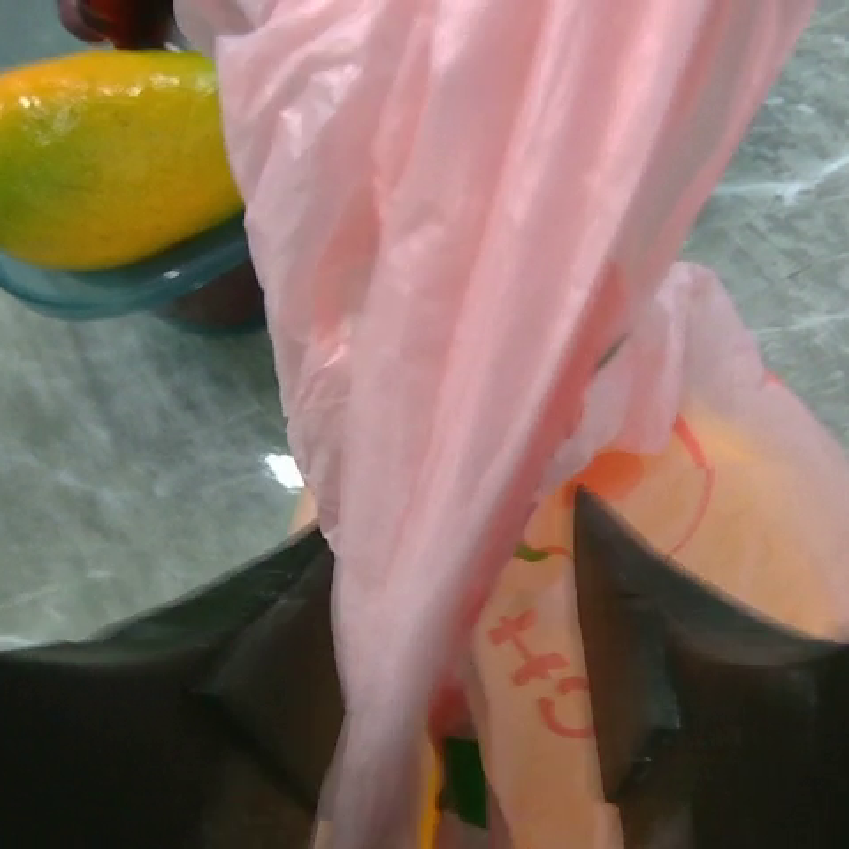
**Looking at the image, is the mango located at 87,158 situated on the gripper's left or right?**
Left

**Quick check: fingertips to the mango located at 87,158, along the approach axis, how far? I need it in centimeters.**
11.0cm

